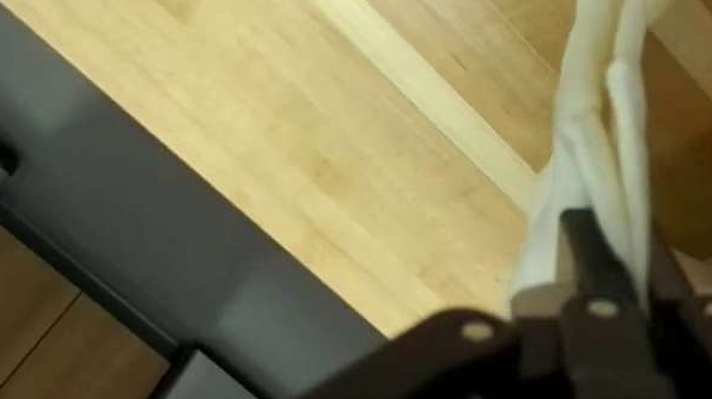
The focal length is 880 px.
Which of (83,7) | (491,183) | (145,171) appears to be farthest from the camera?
(145,171)

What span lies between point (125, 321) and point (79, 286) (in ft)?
0.567

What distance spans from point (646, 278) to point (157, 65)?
43.5 centimetres

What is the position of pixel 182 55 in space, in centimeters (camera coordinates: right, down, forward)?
(-9.9, -8.3, 51.8)

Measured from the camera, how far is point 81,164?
2.478 m

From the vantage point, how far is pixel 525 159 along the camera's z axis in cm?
46.3

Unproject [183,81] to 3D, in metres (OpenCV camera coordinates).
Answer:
(-0.100, -0.070, 0.532)

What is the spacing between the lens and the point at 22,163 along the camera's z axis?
257.9cm

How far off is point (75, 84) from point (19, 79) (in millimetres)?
173

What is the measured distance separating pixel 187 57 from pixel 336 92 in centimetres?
9.3

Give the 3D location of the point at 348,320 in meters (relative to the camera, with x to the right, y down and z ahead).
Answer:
(-0.017, 0.345, 2.526)

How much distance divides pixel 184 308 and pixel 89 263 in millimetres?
320

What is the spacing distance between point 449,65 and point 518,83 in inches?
1.45

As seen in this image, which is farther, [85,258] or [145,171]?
[85,258]

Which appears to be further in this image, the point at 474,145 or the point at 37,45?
the point at 37,45

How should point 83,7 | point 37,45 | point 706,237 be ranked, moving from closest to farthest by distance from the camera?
point 706,237, point 83,7, point 37,45

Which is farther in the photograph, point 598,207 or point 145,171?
point 145,171

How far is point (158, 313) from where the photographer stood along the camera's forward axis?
283.8 cm

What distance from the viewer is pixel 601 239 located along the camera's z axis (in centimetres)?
14.9

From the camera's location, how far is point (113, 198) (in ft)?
8.319

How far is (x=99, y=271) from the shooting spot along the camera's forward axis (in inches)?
110.01

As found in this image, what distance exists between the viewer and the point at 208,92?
529mm

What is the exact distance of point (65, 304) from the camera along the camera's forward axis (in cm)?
266.1
